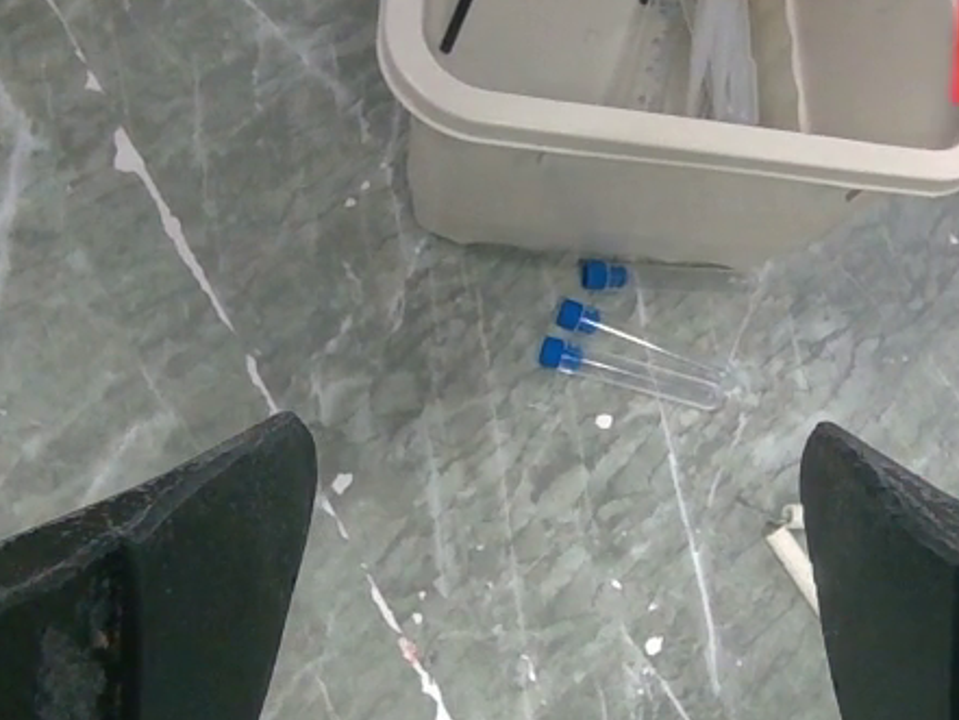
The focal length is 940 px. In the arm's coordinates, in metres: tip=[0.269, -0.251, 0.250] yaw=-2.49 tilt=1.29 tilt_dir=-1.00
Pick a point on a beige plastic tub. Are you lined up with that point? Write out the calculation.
Beige plastic tub: pixel (546, 168)
Where the gripper would land if lowered vertically: (401, 595)
Offset right in the picture ≈ 0.025 m
Offset up in the picture ≈ 0.129 m
Picture right, in the arm's axes = (cos(yaw), sin(yaw)) = (cos(-2.49), sin(-2.49)) = (-0.795, -0.606)
Picture up, in the arm's axes = (-sin(yaw), cos(yaw)) = (0.606, -0.795)
Move = offset right × picture right + offset up × picture up = 0.025 × (-0.795, -0.606) + 0.129 × (0.606, -0.795) = (0.058, -0.118) m
New position = tip + move = (0.269, -0.251) + (0.058, -0.118) = (0.327, -0.369) m
Length of the move = √(0.058² + (-0.118)²) = 0.131 m
Lined up (within 0.02 m)? 0.131 ≥ 0.02, so no
